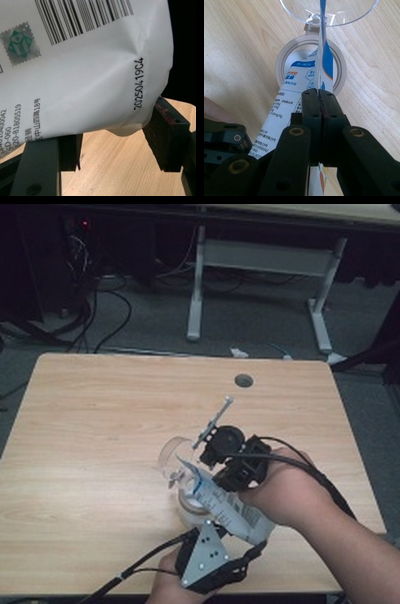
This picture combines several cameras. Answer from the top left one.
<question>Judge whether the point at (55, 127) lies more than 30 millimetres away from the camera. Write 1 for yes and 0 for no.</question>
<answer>1</answer>
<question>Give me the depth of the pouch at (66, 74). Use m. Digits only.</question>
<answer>0.066</answer>
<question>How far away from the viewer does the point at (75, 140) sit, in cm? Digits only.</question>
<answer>7.0</answer>
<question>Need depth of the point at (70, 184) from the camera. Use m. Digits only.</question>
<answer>0.210</answer>
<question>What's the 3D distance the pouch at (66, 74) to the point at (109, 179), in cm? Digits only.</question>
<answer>18.6</answer>
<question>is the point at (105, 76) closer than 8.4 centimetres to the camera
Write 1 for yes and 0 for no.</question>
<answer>1</answer>
